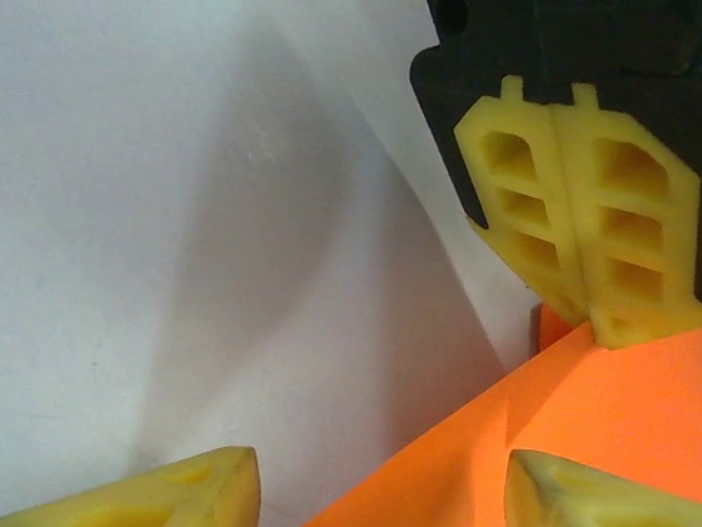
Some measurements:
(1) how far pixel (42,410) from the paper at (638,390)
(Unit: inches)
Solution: 5 in.
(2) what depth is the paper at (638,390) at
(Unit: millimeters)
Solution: 139 mm.
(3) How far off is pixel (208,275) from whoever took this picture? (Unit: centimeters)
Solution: 12 cm.
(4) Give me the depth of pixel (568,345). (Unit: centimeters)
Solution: 12 cm.
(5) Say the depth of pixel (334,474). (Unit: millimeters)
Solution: 113 mm.
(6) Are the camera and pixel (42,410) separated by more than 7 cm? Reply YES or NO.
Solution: YES.
